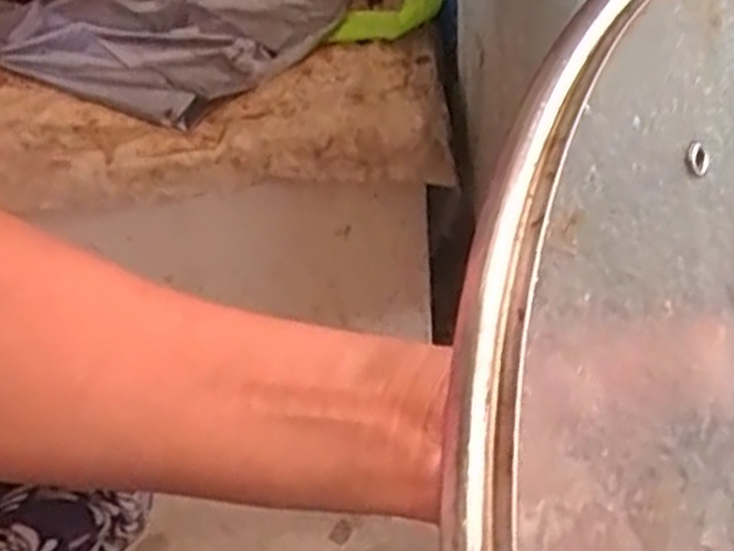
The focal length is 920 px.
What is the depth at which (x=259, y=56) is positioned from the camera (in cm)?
56.8

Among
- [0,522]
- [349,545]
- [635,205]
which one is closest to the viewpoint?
[635,205]

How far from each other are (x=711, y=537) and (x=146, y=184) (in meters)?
0.363

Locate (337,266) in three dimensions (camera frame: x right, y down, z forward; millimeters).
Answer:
(-19, -6, 604)

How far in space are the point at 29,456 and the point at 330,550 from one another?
1.277 feet

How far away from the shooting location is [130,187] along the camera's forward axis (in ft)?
1.671

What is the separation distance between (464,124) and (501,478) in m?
0.433

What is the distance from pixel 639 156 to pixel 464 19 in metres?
0.315

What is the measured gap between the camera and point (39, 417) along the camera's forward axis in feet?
1.004

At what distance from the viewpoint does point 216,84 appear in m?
0.554

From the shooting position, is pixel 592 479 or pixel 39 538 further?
pixel 39 538

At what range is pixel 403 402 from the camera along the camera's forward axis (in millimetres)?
301

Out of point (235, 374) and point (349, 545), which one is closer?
point (235, 374)

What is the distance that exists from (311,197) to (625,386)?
363 millimetres

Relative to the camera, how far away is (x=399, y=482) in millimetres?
298

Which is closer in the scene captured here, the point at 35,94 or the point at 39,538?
the point at 39,538

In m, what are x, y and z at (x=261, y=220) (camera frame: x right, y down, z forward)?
(-0.064, -0.034, 0.568)

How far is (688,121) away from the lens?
24.1cm

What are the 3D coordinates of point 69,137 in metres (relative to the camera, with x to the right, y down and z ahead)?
(-0.167, -0.079, 0.531)

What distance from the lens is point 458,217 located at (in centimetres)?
67.1

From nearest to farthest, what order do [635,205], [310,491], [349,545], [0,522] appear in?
[635,205]
[310,491]
[0,522]
[349,545]

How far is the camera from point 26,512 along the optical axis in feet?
1.155

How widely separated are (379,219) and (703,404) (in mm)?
348
